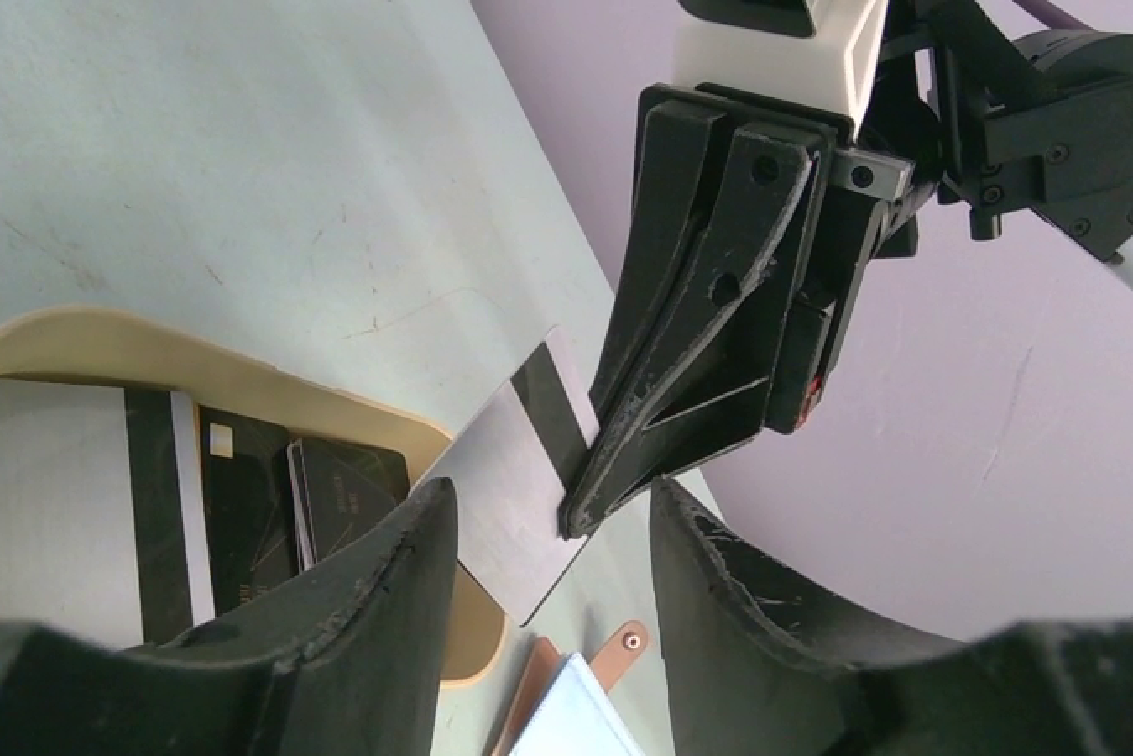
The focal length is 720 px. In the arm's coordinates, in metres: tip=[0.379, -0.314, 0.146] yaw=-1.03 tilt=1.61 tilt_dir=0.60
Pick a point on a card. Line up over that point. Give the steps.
Card: at (490, 488)
Where the gripper would land: (162, 660)
Error right in the image ≈ 0.009 m
Error up in the image ≈ 0.018 m
Image right, in the arm's axes = (cos(yaw), sin(yaw)) = (cos(-1.03), sin(-1.03)) = (0.515, -0.857)
Image up, in the arm's axes = (-sin(yaw), cos(yaw)) = (0.857, 0.515)
Move = error right × image right + error up × image up = 0.009 × (0.515, -0.857) + 0.018 × (0.857, 0.515) = (0.020, 0.002) m
Target = tip + move = (0.379, -0.314) + (0.020, 0.002) = (0.399, -0.312) m
Length of the move = √(0.020² + 0.002²) = 0.02010 m
Lined up before the move (within 0.02 m)? 0.02010 ≥ 0.02, so no
